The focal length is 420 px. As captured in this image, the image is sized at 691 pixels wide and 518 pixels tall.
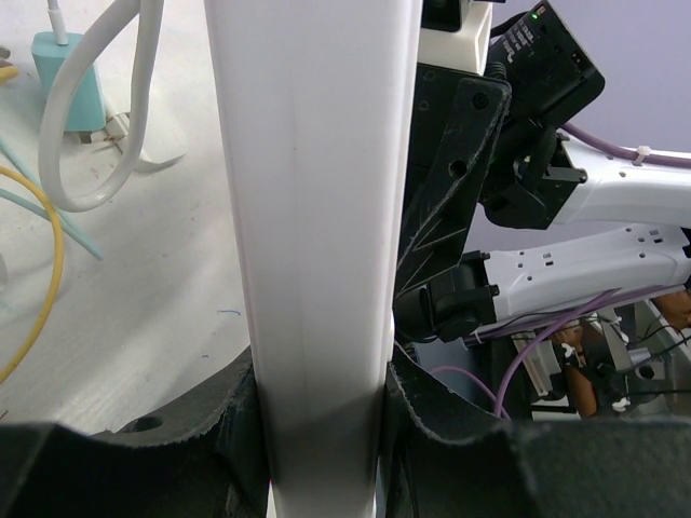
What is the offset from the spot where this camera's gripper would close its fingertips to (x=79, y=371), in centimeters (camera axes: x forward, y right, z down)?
(7.2, -13.6, 3.3)

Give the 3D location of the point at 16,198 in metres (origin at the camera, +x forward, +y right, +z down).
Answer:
(0.222, -0.179, -0.034)

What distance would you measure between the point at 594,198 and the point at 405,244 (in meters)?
0.227

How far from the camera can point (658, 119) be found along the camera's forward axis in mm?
616

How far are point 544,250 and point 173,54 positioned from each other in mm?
420

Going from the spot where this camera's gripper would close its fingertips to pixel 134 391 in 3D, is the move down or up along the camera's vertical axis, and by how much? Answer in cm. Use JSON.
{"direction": "down", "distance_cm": 5.0}

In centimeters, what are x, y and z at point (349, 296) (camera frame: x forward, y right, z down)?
(8.0, -0.1, 0.6)

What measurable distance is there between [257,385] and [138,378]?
18.7 centimetres

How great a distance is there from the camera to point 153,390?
0.829ft

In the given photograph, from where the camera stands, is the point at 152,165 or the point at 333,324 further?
the point at 152,165

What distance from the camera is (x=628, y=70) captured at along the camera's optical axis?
0.599m

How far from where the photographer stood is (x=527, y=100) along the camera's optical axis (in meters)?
0.266

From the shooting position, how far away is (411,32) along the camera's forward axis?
6.1cm

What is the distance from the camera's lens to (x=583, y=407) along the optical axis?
136.6 centimetres

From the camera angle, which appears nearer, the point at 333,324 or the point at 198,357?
the point at 333,324

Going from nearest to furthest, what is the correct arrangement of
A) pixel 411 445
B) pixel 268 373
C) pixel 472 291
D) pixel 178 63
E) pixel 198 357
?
pixel 411 445 < pixel 268 373 < pixel 198 357 < pixel 178 63 < pixel 472 291

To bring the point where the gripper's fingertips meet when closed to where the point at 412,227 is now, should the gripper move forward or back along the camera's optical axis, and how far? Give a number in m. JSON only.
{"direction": "forward", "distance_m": 0.047}

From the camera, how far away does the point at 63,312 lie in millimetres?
223

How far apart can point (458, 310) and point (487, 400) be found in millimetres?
392

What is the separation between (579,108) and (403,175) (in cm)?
26.3

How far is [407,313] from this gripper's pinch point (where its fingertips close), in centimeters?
37.2

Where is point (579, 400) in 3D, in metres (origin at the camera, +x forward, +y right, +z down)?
(1.379, 0.750, 0.458)

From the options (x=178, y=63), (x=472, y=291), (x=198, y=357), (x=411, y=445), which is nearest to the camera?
(x=411, y=445)

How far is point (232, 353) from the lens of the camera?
0.318m

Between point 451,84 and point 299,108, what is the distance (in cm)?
16.2

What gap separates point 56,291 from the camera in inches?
8.80

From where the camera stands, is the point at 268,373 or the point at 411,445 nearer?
the point at 411,445
